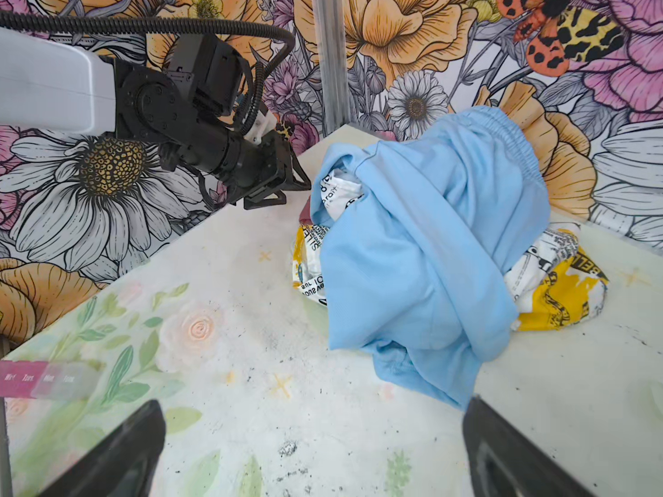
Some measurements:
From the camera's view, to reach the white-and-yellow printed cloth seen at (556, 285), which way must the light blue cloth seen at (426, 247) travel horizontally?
Right.
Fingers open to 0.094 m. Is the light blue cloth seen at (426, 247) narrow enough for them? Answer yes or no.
No.
